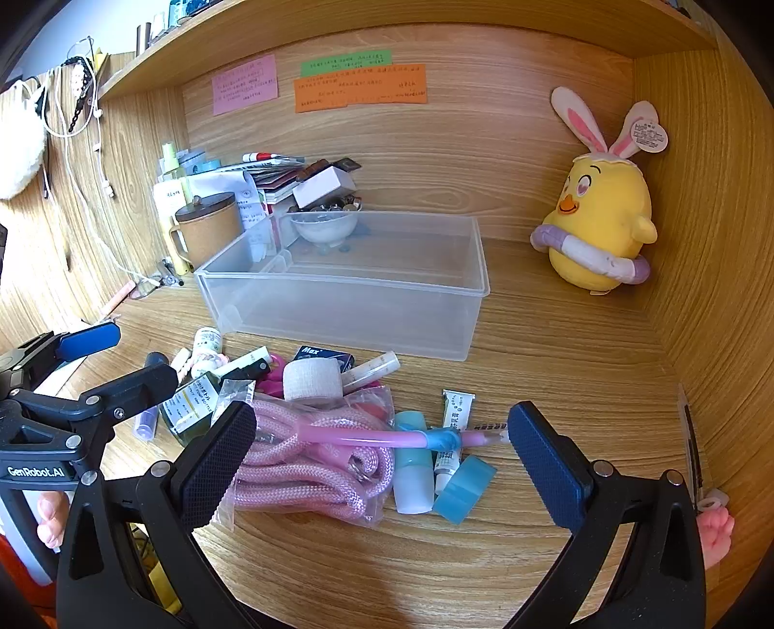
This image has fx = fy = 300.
If this photo were cut into a left photo and a right photo, which one, left or right, would the yellow chick plush mostly fit into?
right
Wedging a spacer between the yellow chick plush and the brown mug, should it be placed just right or left of the brown mug in the image?
right
In a re-render with exponential distance fog, which would show weaker contrast, the brown mug or the white roll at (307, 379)?
the brown mug
To crop the yellow chick plush out of the photo while keeping the white roll, which edge should you trim from: top or bottom?
top
Which side should I shove the brown mug from, right or left, so it slides out of the frame across the closer side edge?
right
Trimming the image from the top edge downward, which of the yellow chick plush or the white roll stays visible longer?
the white roll
